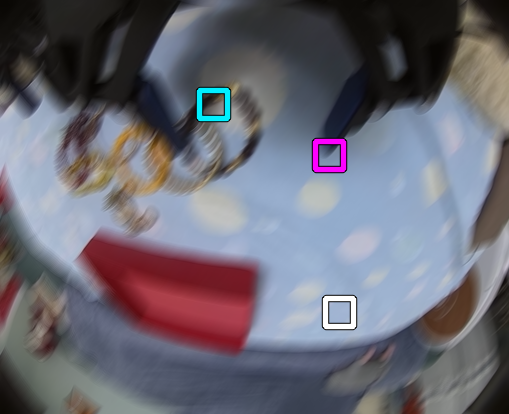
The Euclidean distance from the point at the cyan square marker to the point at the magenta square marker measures 92 mm.
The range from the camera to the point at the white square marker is 282 mm.
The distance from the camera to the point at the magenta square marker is 135 mm.
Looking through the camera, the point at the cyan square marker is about 122 mm away.
